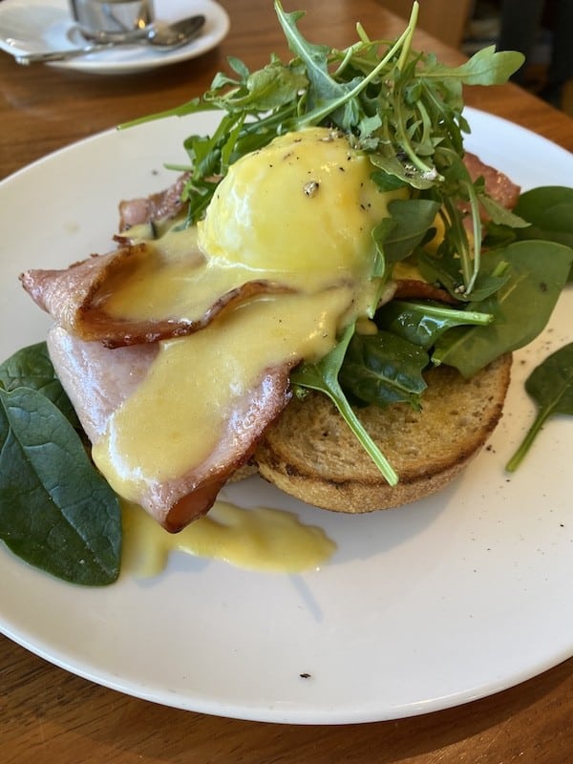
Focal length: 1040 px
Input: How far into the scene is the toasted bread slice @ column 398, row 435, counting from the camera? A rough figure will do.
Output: Looks like 39 cm.
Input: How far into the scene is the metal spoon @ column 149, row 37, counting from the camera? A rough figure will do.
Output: Looks like 65 cm.
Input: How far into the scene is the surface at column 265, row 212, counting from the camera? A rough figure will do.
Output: Looks like 38 cm.
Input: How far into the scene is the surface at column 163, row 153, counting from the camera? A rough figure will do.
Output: Looks like 54 cm.
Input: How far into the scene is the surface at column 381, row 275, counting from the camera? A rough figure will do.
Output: Looks like 37 cm.
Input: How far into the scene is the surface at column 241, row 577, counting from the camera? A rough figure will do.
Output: Looks like 36 cm.
